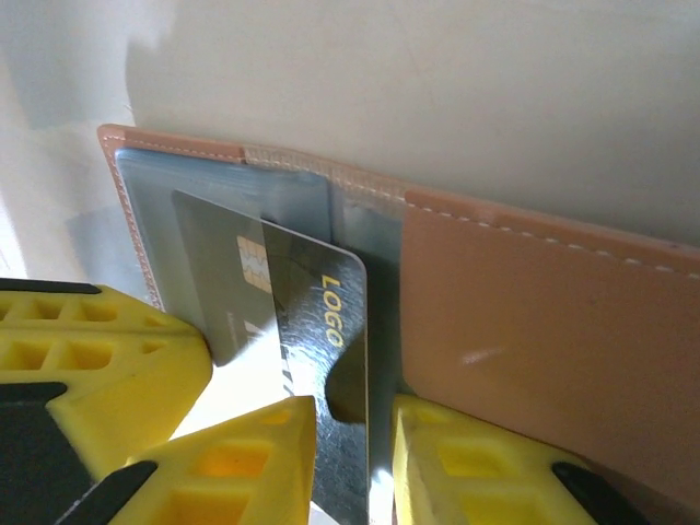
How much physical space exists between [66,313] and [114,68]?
67 millimetres

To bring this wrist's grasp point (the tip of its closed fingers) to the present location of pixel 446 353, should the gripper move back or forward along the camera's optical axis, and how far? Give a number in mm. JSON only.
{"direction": "back", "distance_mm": 24}

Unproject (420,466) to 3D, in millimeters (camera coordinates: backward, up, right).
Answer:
(-63, -30, 11)

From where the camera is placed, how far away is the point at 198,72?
0.093 meters

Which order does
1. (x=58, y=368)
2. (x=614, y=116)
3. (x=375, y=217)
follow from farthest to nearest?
(x=58, y=368), (x=375, y=217), (x=614, y=116)

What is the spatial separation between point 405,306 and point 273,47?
52mm

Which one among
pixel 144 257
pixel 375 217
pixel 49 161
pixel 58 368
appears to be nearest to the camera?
pixel 375 217

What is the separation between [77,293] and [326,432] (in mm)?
83

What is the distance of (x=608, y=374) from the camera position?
58mm

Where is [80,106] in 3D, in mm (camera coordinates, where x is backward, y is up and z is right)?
(-136, 50, -85)

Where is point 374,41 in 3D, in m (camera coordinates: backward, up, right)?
(-0.064, 0.033, 0.004)

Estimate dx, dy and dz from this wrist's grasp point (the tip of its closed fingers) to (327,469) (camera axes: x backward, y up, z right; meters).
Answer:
(-0.010, -0.017, -0.006)

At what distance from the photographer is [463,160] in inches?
2.50

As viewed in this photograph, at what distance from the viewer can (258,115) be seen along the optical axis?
8.6cm

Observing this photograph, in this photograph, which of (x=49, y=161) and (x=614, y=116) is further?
(x=49, y=161)

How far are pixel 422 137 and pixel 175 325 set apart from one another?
0.087m

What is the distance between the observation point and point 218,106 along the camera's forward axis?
9.3 centimetres

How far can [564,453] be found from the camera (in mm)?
66

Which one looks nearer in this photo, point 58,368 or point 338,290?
point 338,290

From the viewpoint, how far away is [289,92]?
0.259 feet

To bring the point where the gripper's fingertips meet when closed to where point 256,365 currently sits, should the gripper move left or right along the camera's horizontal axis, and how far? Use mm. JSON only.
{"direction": "left", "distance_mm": 24}

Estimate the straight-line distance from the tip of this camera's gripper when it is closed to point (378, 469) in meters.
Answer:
0.014

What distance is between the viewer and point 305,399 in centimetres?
8.6

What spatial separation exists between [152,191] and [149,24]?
0.124 ft

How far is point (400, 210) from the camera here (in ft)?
0.225

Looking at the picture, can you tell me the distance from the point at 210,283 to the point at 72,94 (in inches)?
3.44

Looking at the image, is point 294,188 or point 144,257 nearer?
point 294,188
